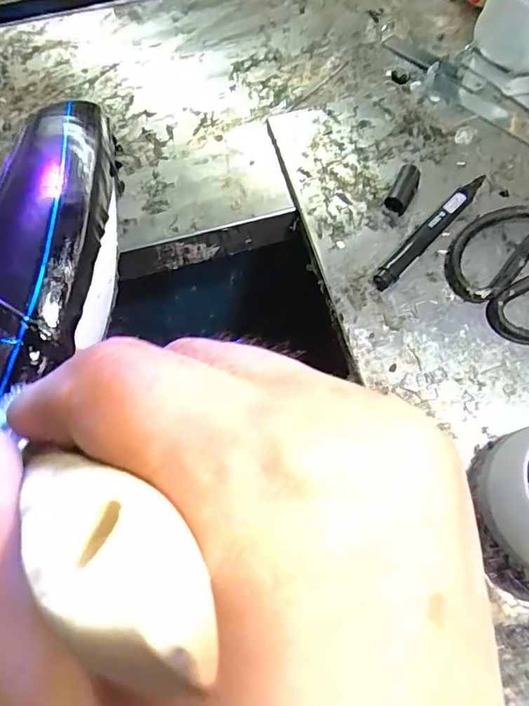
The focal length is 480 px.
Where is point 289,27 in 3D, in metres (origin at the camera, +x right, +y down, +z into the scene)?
(0.025, -0.323, 0.474)

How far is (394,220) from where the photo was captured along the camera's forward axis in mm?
379

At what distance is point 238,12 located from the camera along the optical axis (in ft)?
1.59

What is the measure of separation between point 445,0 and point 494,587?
529mm

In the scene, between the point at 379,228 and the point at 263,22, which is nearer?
the point at 379,228

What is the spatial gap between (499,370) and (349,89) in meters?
0.29

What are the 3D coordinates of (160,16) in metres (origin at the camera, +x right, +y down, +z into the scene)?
(-0.106, -0.342, 0.486)

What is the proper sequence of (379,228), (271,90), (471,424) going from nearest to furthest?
(471,424) < (379,228) < (271,90)

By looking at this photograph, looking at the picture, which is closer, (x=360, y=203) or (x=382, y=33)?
(x=360, y=203)

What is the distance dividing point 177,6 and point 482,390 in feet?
1.56

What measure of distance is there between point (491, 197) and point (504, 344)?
12.7 cm

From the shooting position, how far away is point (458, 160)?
1.306ft

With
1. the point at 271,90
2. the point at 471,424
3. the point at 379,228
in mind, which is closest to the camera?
the point at 471,424

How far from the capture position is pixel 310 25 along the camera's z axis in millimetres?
474

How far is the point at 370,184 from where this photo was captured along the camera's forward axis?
391 mm

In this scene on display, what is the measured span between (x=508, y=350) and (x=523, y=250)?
8.1 cm

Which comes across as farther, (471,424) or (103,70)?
(103,70)

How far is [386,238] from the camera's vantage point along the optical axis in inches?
14.71

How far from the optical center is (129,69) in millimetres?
458

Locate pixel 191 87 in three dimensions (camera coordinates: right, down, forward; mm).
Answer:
(-68, -246, 443)

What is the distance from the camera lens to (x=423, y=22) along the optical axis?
18.42 inches

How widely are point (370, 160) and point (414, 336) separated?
0.16 metres

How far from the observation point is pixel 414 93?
42.6 cm
